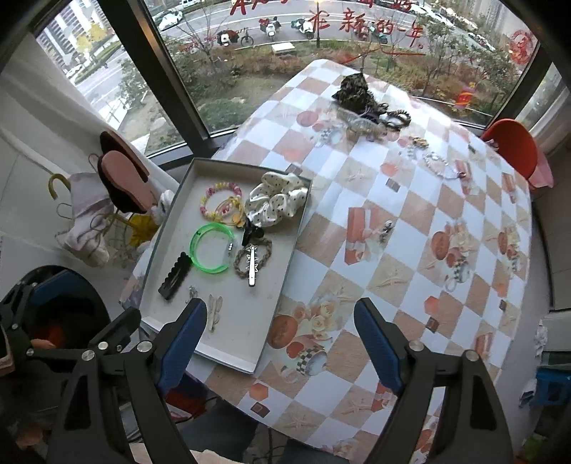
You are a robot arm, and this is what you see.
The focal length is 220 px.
Which lies at the greater depth: pixel x=354, y=357 or pixel x=237, y=89? Reply in plain English. Pixel x=237, y=89, I'd say.
Tell me the distance between the camera and pixel x=317, y=311. Reply in plain English. I'd say 11.9 inches.
Depth estimate for pixel x=344, y=357, please. Reply in plain English. Its depth is about 11.0 inches.
What is the distance between pixel x=317, y=311 and pixel x=344, y=357, measured point to point? Reply in plain English. 3.3 inches
